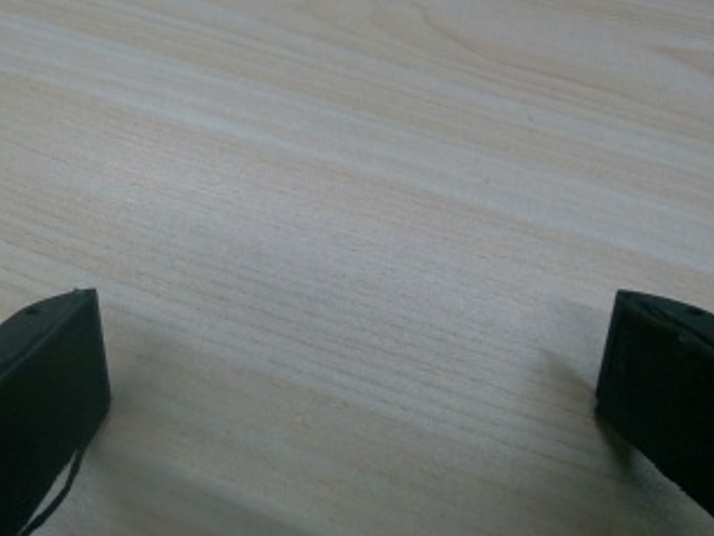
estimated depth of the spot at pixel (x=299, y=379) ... 99 mm
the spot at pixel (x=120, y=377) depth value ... 96 mm
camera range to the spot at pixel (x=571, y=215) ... 123 mm
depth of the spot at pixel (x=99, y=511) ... 85 mm
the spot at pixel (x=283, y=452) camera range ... 93 mm
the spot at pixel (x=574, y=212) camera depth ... 124 mm
